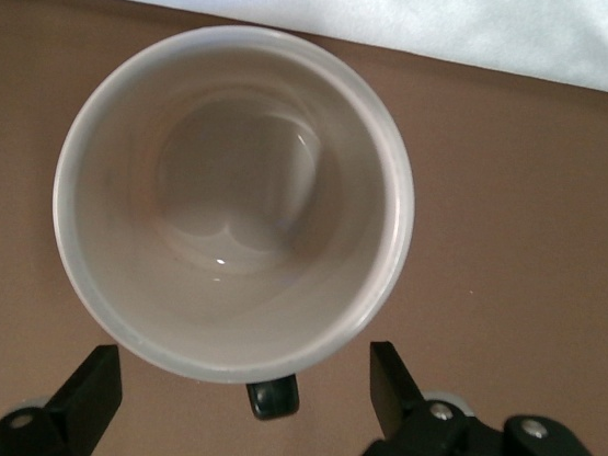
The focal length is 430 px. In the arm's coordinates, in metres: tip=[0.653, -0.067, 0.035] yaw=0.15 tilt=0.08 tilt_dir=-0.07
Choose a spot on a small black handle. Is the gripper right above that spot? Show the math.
Small black handle: pixel (273, 398)
Spot straight below the gripper: (246, 349)
Offset right in the image ≈ 0.008 m
Offset up in the image ≈ -0.005 m
Image right, in the arm's axes = (cos(yaw), sin(yaw)) = (cos(0.15), sin(0.15)) = (0.989, 0.149)
Image up, in the arm's axes = (-sin(yaw), cos(yaw)) = (-0.149, 0.989)
Move = offset right × image right + offset up × image up = 0.008 × (0.989, 0.149) + (-0.005) × (-0.149, 0.989) = (0.009, -0.004) m
Target = tip + move = (0.653, -0.067) + (0.009, -0.004) = (0.662, -0.071) m
Distance to move = √(0.009² + (-0.004)²) = 0.010 m
Lined up (within 0.02 m)? 0.010 < 0.02, so yes
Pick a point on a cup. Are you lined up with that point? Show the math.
Cup: pixel (233, 192)
Spot straight below the gripper: (246, 349)
Offset right in the image ≈ -0.005 m
Offset up in the image ≈ 0.055 m
Image right, in the arm's axes = (cos(yaw), sin(yaw)) = (cos(0.15), sin(0.15)) = (0.989, 0.149)
Image up, in the arm's axes = (-sin(yaw), cos(yaw)) = (-0.149, 0.989)
Move = offset right × image right + offset up × image up = -0.005 × (0.989, 0.149) + 0.055 × (-0.149, 0.989) = (-0.013, 0.054) m
Target = tip + move = (0.653, -0.067) + (-0.013, 0.054) = (0.640, -0.013) m
Distance to move = √((-0.013)² + 0.054²) = 0.056 m
Lined up (within 0.02 m)? 0.056 ≥ 0.02, so no
